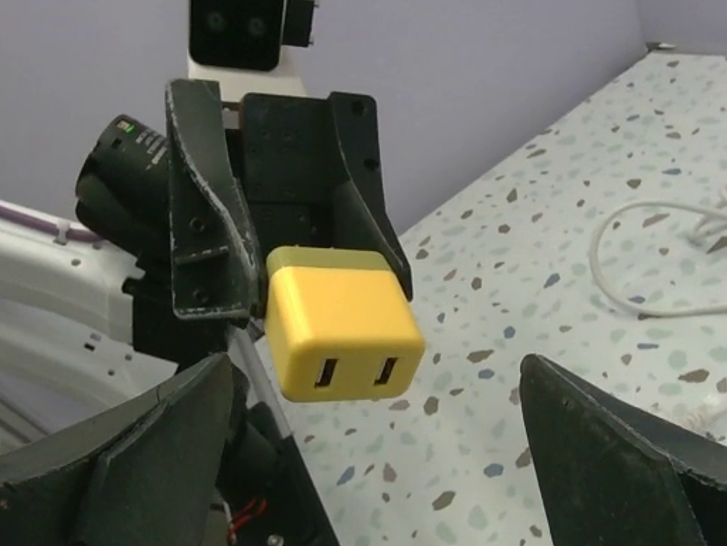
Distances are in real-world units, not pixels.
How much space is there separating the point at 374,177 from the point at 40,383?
13.51 inches

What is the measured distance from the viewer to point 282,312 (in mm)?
153

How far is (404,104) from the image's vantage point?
29.67 inches

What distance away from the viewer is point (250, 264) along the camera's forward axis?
173 mm

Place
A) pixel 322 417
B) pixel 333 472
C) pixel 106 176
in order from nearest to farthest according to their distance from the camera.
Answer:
1. pixel 106 176
2. pixel 333 472
3. pixel 322 417

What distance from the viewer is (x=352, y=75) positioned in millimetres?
714

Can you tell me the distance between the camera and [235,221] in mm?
189

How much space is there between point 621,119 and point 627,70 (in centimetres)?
21.3

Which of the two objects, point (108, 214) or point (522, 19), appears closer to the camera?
point (108, 214)

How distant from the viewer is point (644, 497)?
0.076m

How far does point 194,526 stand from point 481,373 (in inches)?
16.34

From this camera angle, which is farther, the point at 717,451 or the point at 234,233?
the point at 234,233

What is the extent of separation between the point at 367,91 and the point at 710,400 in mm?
532

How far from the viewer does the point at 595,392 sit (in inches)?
4.37

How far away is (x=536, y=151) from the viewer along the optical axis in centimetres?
75.7

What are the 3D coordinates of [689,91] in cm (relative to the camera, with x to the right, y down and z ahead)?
(40.2, -22.4, 68.2)

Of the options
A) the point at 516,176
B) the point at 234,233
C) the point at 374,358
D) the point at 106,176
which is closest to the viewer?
the point at 374,358

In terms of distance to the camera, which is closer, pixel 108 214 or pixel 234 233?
pixel 234 233

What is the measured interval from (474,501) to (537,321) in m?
0.185

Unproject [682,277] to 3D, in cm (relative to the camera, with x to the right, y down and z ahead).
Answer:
(27.6, 0.3, 47.2)

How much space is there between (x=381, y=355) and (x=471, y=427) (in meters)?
0.342

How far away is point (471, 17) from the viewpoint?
0.744 metres

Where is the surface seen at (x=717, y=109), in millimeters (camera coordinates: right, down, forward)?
(403, -185, 626)
